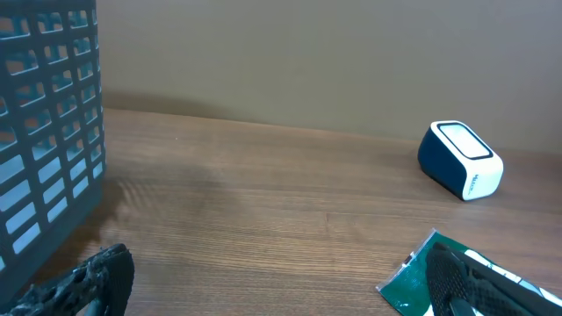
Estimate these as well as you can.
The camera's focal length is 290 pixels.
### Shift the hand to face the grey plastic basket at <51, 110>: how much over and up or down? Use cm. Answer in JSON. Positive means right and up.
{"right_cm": -18.9, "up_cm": 0.6}

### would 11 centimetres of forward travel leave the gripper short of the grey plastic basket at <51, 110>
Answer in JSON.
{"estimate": true}

